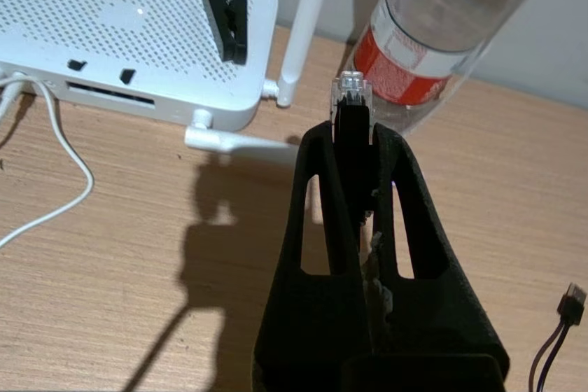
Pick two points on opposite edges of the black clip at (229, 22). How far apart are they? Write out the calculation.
Actual size ≈ 2.6 cm
Opposite edges: (208, 22), (247, 22)
Apparent size = 247 - 208 = 39 px
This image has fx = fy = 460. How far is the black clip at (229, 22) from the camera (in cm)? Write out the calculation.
Depth = focal length · actual size / apparent size = 460 · 2.6 / 39 = 30.7 cm
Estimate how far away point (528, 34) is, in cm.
37.4
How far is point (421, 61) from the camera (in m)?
0.257
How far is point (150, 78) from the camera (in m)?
0.294
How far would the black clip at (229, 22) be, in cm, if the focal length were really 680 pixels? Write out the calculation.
Depth = focal length · actual size / apparent size = 680 · 2.6 / 39 = 45.3 cm
